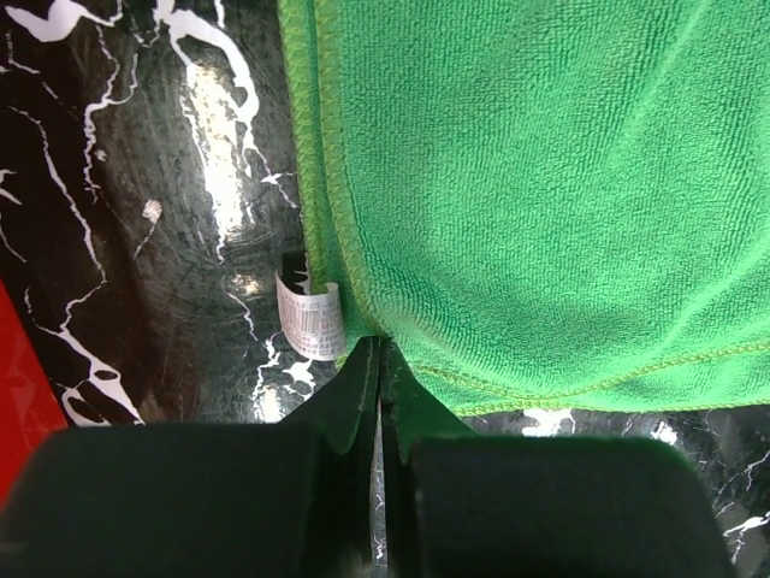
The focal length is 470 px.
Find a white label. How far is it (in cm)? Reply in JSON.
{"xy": [311, 318], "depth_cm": 14.0}
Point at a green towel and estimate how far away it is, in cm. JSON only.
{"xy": [535, 175], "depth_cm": 12.7}
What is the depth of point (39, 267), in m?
0.138
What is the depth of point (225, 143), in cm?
12.4
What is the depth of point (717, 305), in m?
0.152
